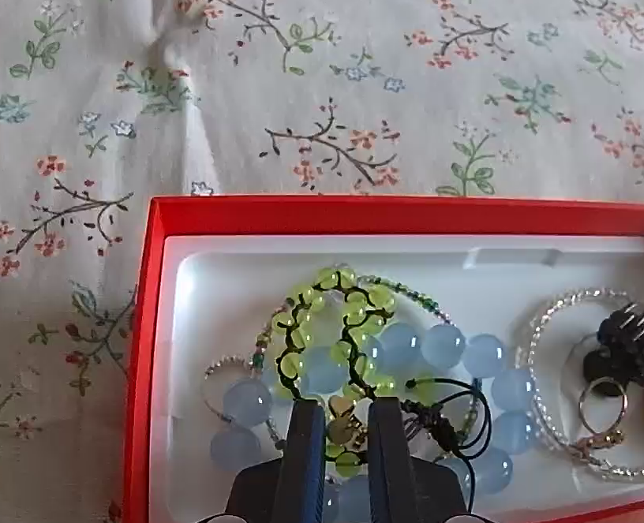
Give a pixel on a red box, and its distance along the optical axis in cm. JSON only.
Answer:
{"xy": [429, 211], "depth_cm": 16.1}

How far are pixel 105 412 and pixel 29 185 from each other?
0.100 m

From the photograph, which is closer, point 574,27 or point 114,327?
point 114,327

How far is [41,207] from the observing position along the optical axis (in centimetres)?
20.4

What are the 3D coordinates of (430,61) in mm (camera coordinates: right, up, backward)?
(52, 98, -267)

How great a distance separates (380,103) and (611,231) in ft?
0.396

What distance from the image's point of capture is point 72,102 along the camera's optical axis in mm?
238

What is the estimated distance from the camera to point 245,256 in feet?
0.525

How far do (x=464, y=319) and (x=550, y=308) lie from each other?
29mm

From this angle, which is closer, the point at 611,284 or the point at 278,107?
the point at 611,284

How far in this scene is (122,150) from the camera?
22.1cm

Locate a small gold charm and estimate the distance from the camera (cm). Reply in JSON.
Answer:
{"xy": [342, 411], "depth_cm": 13.0}

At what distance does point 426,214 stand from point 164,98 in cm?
13.9

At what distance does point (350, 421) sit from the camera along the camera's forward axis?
0.129m

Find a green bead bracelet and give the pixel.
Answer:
(317, 302)

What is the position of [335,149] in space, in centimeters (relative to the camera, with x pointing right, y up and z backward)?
(0.5, 4.6, -23.4)

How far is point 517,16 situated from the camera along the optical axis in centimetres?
28.8

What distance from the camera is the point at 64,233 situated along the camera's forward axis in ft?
0.655

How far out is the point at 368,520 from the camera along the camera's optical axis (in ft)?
0.393

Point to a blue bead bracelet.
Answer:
[452, 350]

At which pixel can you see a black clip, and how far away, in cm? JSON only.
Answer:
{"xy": [634, 338], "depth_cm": 14.8}

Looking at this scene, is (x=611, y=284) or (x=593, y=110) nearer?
(x=611, y=284)
